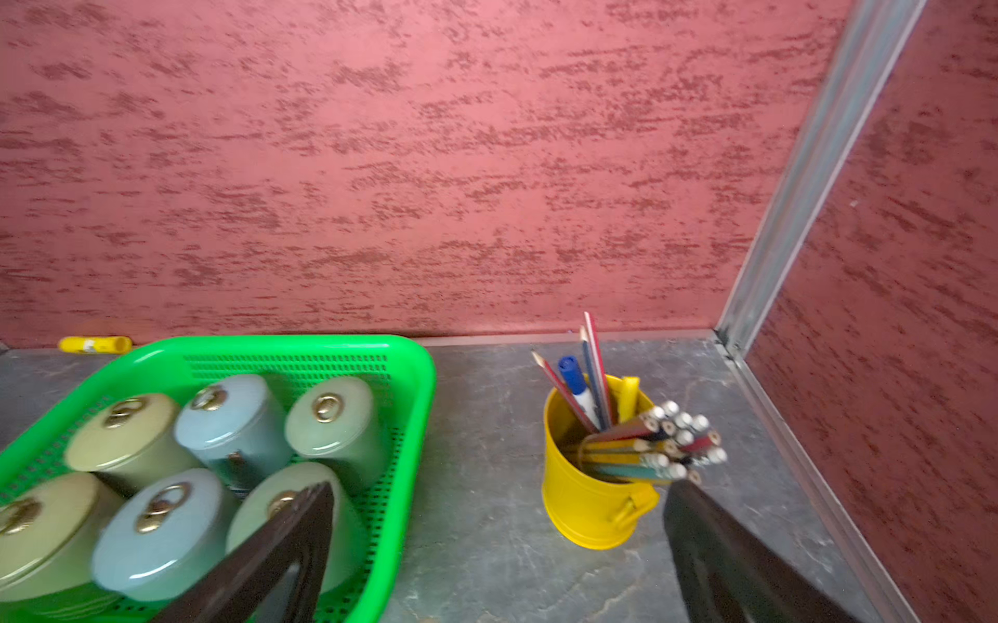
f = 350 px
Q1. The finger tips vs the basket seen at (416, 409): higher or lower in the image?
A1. Lower.

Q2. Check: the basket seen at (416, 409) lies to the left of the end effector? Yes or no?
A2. Yes.

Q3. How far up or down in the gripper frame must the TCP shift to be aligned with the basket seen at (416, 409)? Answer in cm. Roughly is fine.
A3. 13 centimeters down.

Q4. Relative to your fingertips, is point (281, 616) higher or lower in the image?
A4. Lower.

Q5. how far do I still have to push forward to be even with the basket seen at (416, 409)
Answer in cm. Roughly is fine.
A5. 18 centimeters.

